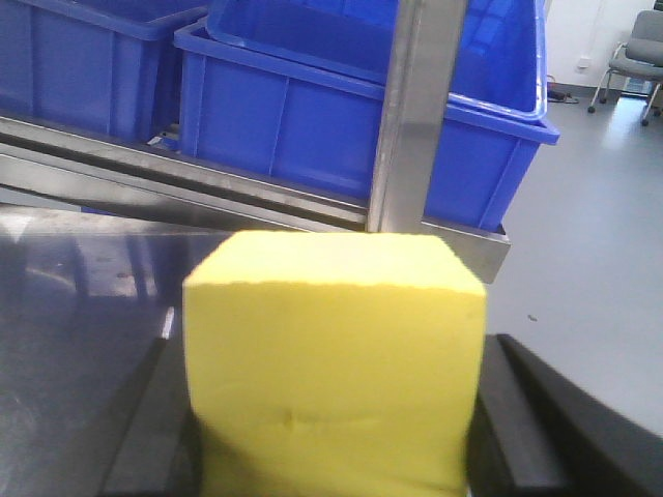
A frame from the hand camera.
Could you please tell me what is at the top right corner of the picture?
It is a grey chair, only partly in view.
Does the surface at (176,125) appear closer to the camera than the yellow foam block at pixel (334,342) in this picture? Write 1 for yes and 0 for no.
0
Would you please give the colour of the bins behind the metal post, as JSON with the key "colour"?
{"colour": "blue"}
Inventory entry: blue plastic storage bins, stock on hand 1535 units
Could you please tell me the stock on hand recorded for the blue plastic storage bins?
1535 units
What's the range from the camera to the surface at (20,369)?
15.5 in
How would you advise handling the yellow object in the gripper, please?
Grip it gently and keep it level.
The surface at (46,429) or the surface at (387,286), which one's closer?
The surface at (387,286)
